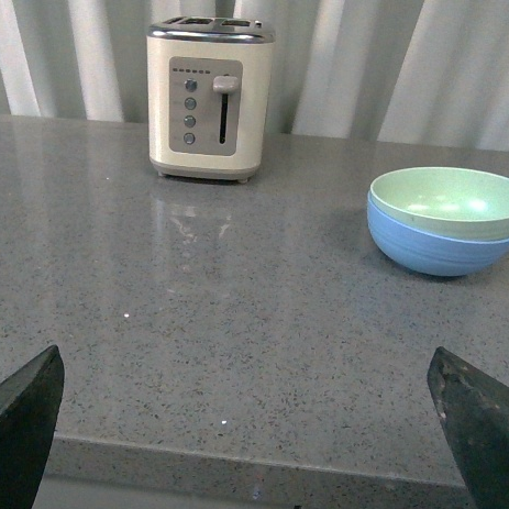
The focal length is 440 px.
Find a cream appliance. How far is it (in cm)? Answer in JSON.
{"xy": [209, 65], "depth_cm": 49.1}
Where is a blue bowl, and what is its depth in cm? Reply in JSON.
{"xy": [429, 253], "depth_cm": 36.8}
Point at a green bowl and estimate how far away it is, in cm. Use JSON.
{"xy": [463, 203], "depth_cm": 43.9}
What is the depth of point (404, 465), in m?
0.24
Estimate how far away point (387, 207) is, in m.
0.38
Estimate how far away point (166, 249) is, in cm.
43.5
